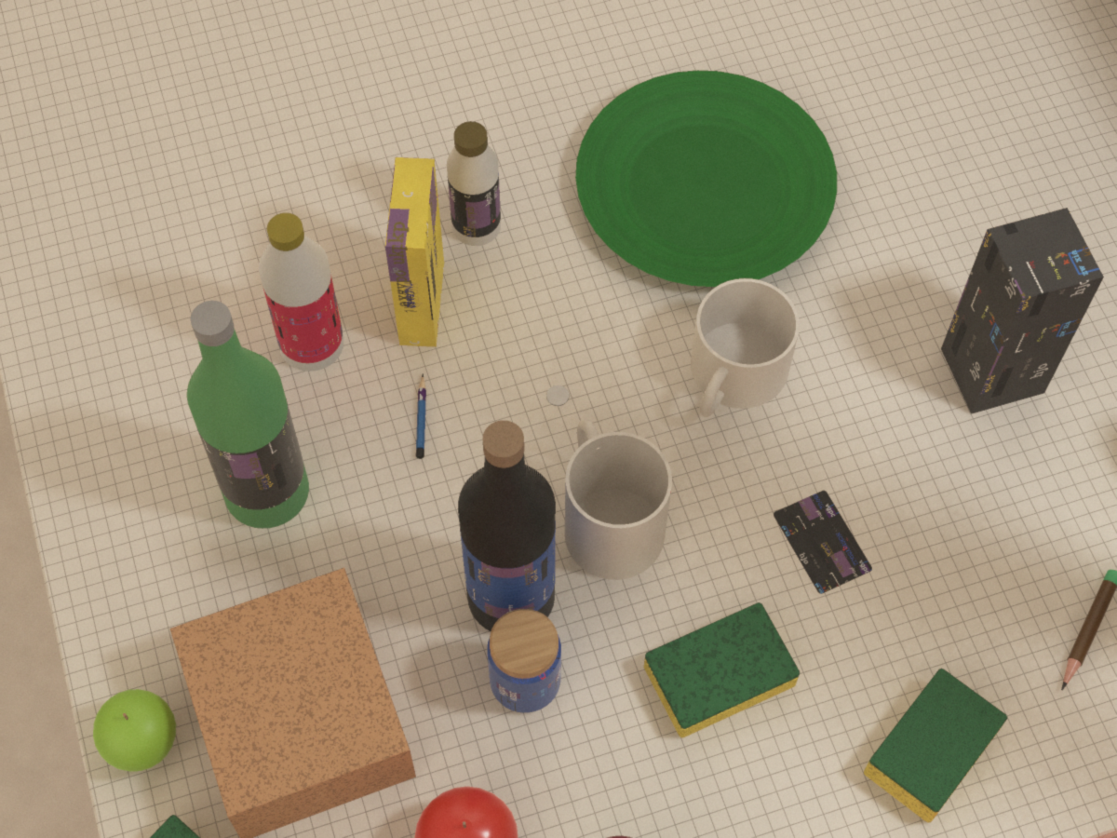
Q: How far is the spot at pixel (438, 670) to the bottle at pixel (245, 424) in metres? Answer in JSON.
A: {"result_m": 0.28}
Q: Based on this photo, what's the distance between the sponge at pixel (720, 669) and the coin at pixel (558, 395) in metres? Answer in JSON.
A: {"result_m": 0.31}
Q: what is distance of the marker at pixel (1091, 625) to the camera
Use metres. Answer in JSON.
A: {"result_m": 1.55}
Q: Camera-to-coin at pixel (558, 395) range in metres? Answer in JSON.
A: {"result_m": 1.67}
